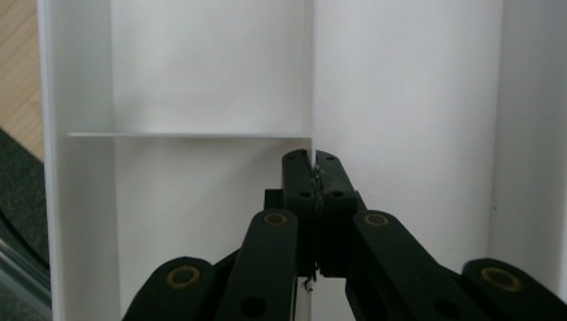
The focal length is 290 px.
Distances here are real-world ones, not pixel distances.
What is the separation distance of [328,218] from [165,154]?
122 mm

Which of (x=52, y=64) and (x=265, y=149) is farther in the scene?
(x=265, y=149)

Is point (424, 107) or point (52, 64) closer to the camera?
point (52, 64)

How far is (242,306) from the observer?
1.88 inches

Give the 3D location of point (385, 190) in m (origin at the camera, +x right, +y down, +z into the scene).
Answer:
(0.061, 0.018, 0.170)

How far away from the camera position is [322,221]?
81mm

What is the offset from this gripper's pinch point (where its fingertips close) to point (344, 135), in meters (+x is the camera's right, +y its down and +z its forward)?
(0.025, -0.021, 0.055)

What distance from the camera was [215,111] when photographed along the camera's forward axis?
0.168m

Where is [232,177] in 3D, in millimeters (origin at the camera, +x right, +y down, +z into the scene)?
(-29, 10, 170)

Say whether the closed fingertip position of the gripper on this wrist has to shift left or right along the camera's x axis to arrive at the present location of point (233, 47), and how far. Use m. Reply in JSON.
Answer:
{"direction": "left", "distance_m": 0.039}

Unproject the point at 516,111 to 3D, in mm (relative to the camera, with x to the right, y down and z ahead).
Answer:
(127, -26, 156)

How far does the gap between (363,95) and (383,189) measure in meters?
0.056

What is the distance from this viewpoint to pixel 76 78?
5.23 inches

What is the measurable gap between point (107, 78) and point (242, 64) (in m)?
0.077

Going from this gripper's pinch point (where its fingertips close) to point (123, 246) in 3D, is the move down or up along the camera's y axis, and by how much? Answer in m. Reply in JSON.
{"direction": "down", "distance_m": 0.046}

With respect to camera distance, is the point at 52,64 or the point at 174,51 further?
the point at 174,51

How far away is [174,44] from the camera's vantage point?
16.5 cm

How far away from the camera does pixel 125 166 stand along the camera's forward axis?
0.170 meters

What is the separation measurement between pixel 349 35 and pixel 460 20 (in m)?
0.064

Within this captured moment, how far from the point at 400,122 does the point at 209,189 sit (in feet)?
0.388

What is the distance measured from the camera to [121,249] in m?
0.174

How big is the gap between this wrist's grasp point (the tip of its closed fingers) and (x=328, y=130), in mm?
62

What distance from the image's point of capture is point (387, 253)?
61 millimetres

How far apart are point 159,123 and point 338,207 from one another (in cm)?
12.9

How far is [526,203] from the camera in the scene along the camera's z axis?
15.0 centimetres
